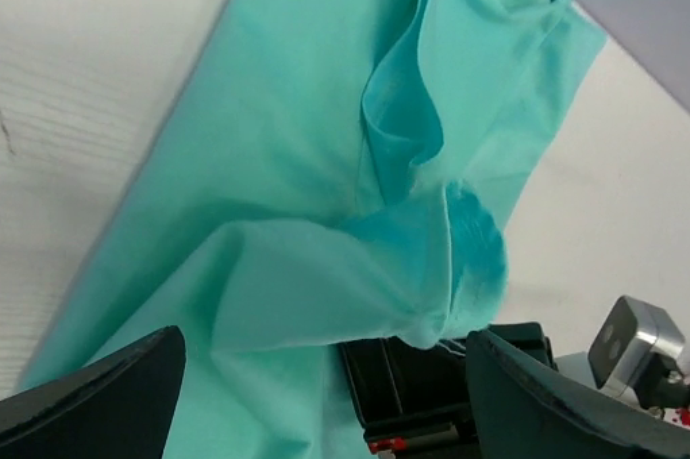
Moving straight along its axis, the tool tip reaches the level of the teal cloth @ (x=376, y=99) after 170mm.
The left-right offset of the teal cloth with respect to the end effector is 19mm to the right.
